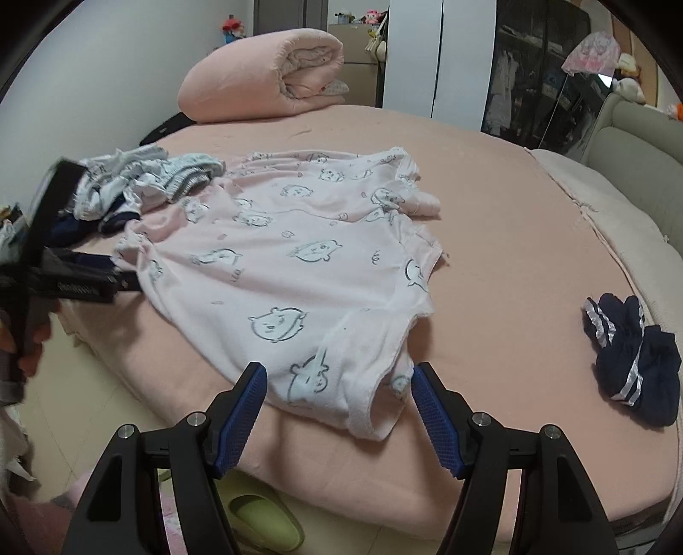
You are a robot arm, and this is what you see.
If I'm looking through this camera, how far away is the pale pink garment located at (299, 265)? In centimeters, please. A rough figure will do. 22cm.
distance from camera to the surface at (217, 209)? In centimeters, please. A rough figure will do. 29cm.
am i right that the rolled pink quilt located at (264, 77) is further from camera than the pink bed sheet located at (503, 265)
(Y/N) Y.
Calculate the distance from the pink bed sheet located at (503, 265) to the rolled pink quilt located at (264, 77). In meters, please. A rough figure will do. 0.93m.
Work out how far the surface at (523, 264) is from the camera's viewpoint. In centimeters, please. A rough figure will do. 26cm.
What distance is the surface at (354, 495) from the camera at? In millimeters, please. 113mm.
